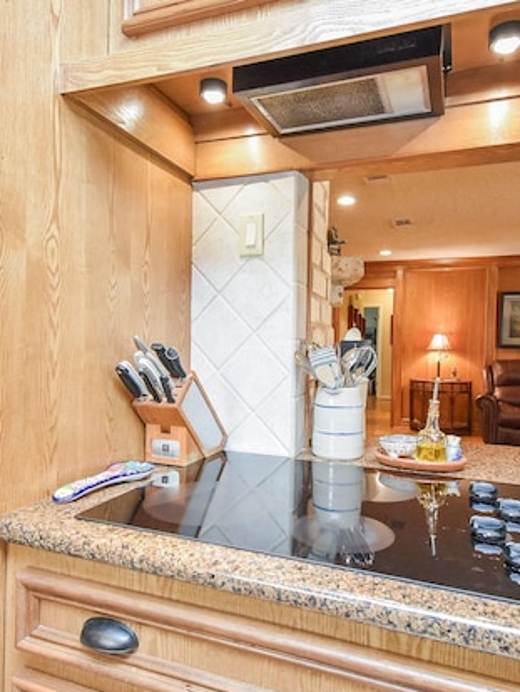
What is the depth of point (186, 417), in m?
1.135
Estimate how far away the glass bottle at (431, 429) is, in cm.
115.4
